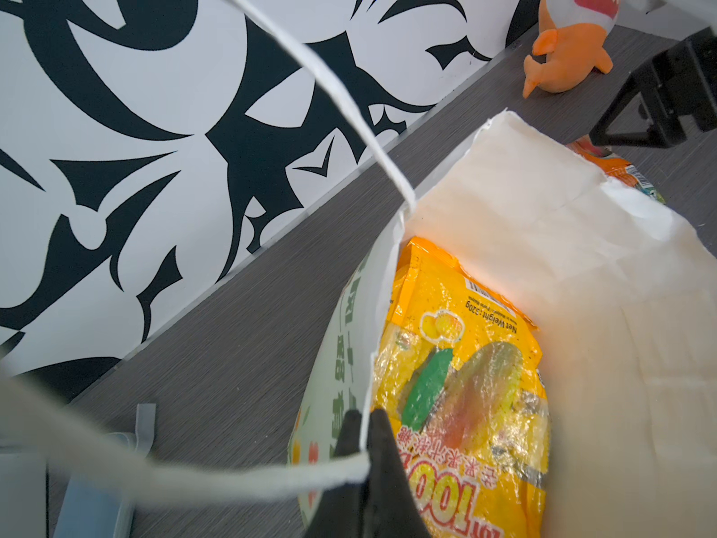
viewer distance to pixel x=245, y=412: 38.9 cm.
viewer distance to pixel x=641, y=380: 19.5 cm.
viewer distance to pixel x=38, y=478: 44.0 cm.
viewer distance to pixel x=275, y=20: 35.0 cm.
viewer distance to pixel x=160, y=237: 42.7 cm.
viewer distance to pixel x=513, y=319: 24.4 cm.
